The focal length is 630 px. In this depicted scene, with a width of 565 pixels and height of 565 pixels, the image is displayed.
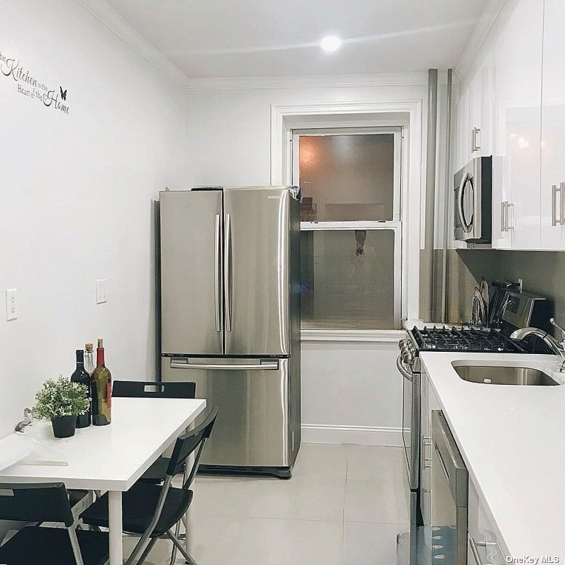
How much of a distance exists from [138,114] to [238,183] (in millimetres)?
1048

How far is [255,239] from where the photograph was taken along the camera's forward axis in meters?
3.76

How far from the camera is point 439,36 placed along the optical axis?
3518mm

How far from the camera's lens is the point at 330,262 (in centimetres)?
459

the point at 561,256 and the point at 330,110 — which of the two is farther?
the point at 330,110

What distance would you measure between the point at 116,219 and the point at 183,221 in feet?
1.94

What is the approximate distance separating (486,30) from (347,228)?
1755mm

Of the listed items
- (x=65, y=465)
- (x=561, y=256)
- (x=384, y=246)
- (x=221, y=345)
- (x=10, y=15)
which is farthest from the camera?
(x=384, y=246)

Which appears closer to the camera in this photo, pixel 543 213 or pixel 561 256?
pixel 543 213

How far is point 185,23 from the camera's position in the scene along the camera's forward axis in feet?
10.8

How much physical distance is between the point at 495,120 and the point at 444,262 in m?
1.50

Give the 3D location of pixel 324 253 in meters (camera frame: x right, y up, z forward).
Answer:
(0.31, 0.21, 4.59)

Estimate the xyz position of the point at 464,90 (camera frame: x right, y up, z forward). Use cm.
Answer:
(113, 120, 391)

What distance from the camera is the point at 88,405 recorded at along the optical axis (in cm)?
227

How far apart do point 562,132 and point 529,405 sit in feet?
2.79

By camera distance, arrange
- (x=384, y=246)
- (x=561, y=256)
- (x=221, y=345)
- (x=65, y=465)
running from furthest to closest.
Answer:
(x=384, y=246)
(x=221, y=345)
(x=561, y=256)
(x=65, y=465)

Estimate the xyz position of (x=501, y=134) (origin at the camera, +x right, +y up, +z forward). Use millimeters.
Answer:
(963, 650, 2752)

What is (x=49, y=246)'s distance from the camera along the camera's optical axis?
102 inches

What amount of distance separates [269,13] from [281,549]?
8.59 ft

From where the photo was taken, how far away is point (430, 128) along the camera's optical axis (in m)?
4.21

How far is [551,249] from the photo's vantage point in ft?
6.79

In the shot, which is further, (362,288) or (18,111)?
(362,288)

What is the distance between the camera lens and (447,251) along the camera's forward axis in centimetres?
427
